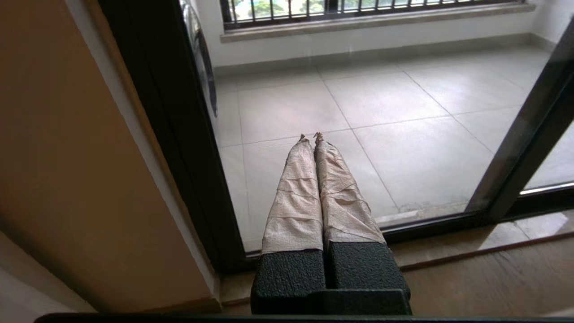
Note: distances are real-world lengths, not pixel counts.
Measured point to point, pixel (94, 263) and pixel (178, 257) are 0.20 m apart.
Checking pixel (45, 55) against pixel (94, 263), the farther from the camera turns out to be pixel (94, 263).
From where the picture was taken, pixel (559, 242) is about 1.10 m away.
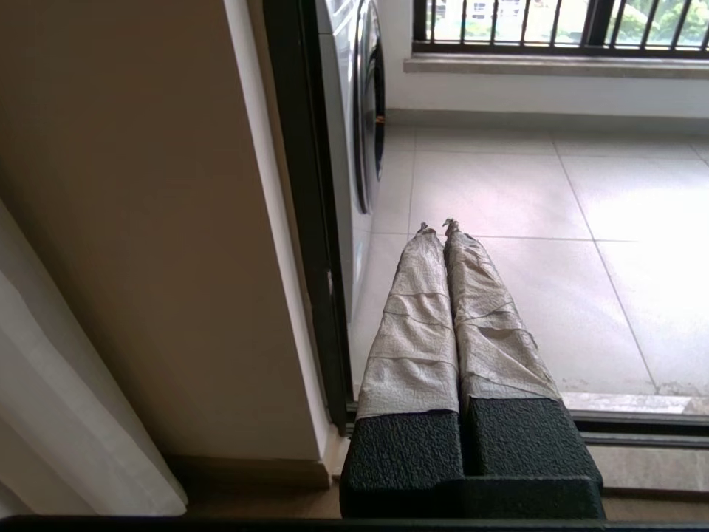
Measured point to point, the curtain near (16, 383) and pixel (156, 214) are 0.30 m apart.
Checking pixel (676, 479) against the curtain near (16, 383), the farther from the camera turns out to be pixel (676, 479).
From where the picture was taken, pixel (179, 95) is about 0.49 m away.
